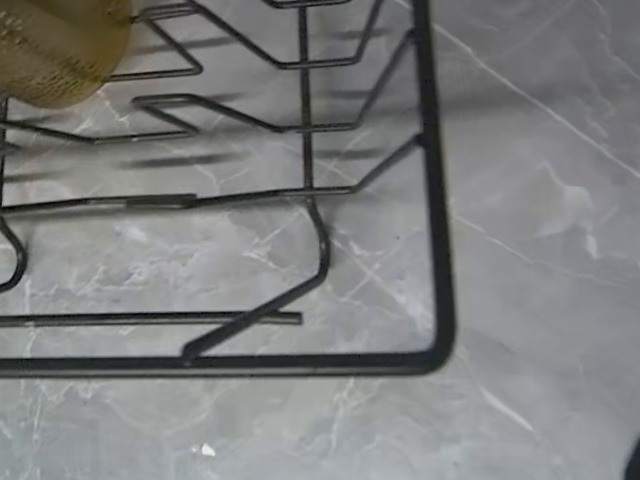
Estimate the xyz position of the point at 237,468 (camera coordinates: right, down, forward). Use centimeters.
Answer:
(-3.4, 8.4, 28.9)

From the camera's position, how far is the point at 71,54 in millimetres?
252

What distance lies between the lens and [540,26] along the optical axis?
26.5cm

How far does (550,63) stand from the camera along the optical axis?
0.264 meters

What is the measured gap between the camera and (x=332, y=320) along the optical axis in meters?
0.282

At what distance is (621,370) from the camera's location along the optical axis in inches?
10.10

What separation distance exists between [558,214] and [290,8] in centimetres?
13.9

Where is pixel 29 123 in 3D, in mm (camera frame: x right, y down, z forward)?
(-146, -56, 318)

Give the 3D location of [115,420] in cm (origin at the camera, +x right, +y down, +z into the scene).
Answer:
(-9.0, 7.1, 30.3)

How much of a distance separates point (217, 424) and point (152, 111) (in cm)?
13.0

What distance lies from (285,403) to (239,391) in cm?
2.0

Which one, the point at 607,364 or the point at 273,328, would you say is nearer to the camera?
the point at 607,364

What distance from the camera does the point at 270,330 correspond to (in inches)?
11.33

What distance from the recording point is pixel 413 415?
27.3 centimetres

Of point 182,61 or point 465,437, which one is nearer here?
point 465,437

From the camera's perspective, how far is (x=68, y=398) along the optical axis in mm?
309

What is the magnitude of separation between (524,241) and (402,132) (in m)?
0.062

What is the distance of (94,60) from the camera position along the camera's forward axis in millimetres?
264

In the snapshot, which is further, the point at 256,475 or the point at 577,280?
the point at 256,475

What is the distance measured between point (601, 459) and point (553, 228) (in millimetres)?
76

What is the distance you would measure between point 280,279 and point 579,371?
0.386ft
